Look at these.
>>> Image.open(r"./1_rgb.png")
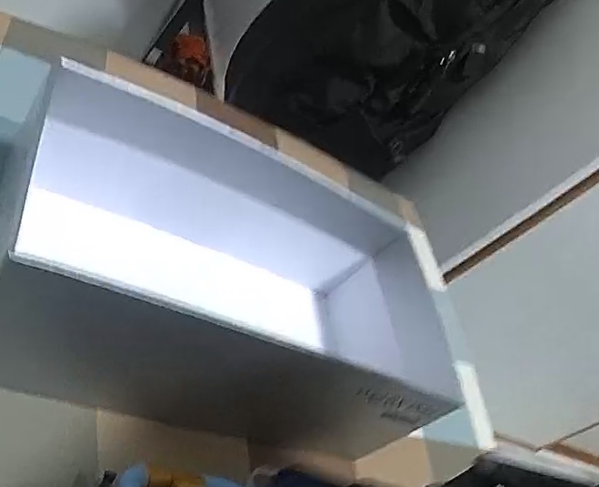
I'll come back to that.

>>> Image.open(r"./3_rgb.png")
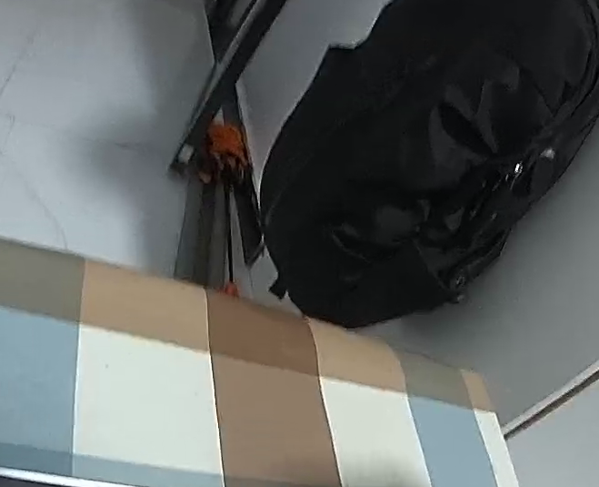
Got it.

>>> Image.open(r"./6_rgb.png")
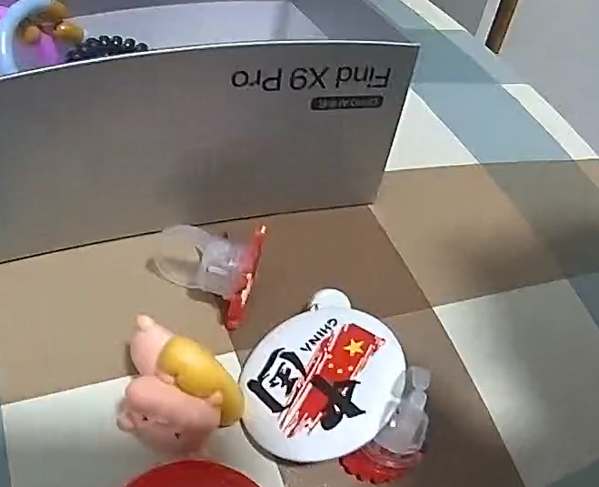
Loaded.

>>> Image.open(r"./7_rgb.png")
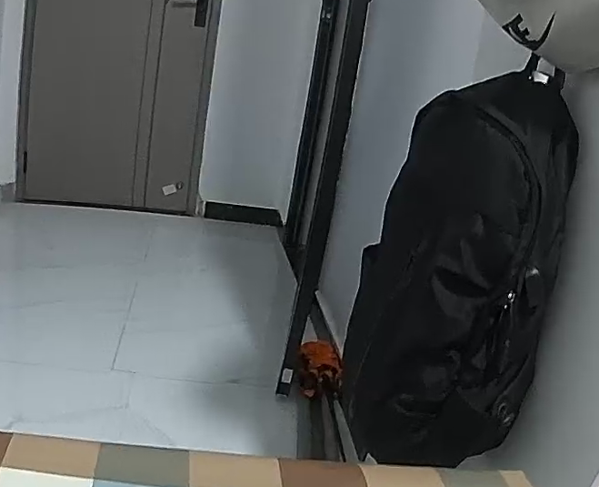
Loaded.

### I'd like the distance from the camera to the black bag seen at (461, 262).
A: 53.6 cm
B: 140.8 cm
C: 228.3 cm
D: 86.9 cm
A

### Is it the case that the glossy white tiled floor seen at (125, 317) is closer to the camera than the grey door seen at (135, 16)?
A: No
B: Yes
B

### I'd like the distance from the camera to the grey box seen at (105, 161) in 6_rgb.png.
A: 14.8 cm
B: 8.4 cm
A

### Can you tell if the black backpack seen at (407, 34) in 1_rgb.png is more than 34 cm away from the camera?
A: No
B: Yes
B

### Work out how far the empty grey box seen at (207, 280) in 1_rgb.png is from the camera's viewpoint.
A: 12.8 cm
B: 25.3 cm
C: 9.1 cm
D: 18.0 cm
B

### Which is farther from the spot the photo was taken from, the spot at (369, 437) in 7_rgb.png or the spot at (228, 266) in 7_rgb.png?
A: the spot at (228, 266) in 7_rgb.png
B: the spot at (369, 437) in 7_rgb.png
A

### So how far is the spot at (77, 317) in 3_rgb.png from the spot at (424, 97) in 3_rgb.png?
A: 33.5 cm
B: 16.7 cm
A

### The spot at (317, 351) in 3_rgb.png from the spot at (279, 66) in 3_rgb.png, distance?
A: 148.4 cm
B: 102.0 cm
B

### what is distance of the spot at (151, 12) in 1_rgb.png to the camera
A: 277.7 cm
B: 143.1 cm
B

